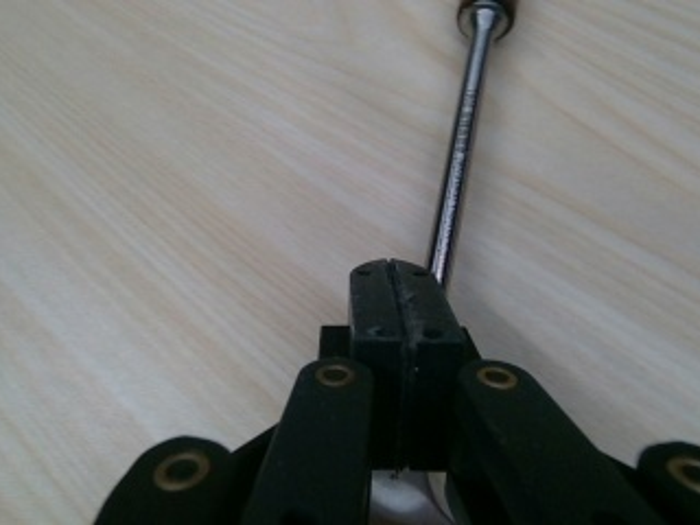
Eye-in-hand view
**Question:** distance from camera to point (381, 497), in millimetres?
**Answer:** Roughly 89 mm.

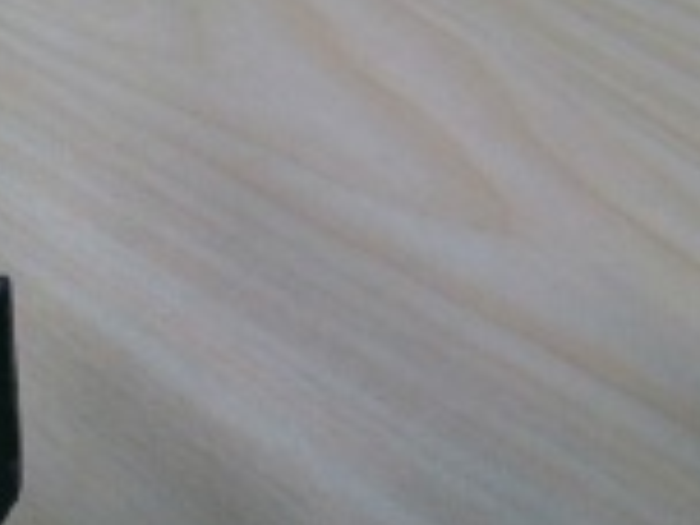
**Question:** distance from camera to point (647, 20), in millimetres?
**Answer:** Roughly 178 mm.

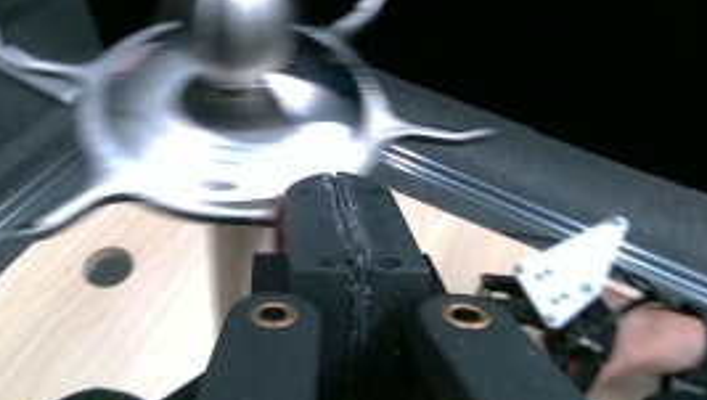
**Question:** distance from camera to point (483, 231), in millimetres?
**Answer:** Roughly 661 mm.

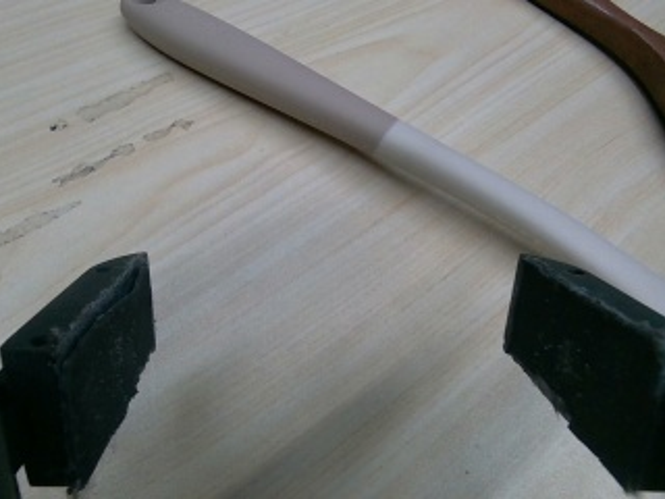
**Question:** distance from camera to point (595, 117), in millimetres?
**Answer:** Roughly 193 mm.

